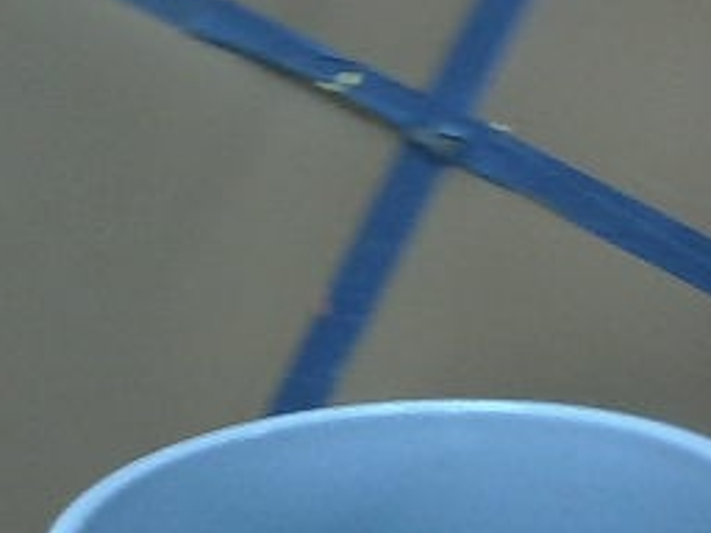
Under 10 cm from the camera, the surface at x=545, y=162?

no

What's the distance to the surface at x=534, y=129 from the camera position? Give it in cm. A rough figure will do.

It's about 25 cm away.

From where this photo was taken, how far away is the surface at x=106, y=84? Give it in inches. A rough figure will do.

Its depth is about 10 in.

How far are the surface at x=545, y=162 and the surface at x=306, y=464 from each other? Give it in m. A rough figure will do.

It's about 0.09 m.

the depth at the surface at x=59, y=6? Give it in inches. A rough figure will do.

Approximately 10 in.

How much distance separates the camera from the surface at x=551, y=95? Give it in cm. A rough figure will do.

Close to 25 cm.

